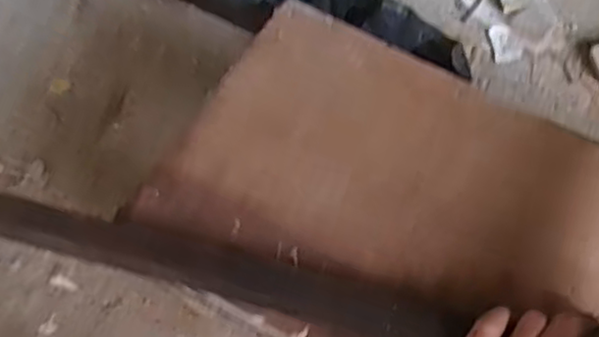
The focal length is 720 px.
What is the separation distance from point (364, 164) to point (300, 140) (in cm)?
5.0

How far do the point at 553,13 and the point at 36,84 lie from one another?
568 mm

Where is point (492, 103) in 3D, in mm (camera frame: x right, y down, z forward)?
(139, -47, 508)

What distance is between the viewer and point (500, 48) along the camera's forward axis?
776mm

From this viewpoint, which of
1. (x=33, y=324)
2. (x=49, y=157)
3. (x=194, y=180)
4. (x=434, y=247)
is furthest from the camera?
(x=49, y=157)

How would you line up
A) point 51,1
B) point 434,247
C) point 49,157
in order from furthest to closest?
1. point 51,1
2. point 49,157
3. point 434,247

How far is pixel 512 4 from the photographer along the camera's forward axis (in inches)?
30.98

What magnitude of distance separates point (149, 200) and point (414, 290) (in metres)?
0.190

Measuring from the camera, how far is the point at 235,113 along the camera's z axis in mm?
540

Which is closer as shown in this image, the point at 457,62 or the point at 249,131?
the point at 249,131

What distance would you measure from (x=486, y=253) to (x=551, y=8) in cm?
42.9

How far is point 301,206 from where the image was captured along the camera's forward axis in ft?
1.644

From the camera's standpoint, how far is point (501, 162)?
48.9cm

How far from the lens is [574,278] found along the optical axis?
44.3 centimetres

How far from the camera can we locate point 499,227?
1.541 feet

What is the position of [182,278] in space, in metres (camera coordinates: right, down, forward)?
(-0.073, 0.071, 0.482)

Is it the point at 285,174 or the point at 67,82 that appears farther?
the point at 67,82

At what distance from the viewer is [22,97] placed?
0.843 meters

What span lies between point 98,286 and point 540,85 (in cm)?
48.9

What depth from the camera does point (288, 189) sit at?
1.669 feet

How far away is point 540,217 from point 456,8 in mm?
402

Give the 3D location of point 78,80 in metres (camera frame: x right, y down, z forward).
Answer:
(-0.233, -0.095, 0.843)

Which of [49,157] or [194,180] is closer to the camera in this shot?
[194,180]
